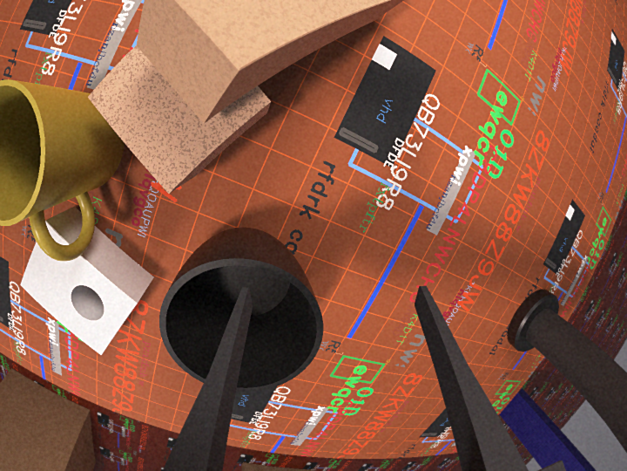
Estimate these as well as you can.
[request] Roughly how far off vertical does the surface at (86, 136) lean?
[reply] about 0 degrees
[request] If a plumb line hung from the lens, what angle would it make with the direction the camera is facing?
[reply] about 21 degrees
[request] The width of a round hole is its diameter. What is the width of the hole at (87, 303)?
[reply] about 1.2 in
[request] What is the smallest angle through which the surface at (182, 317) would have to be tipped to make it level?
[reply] about 87 degrees
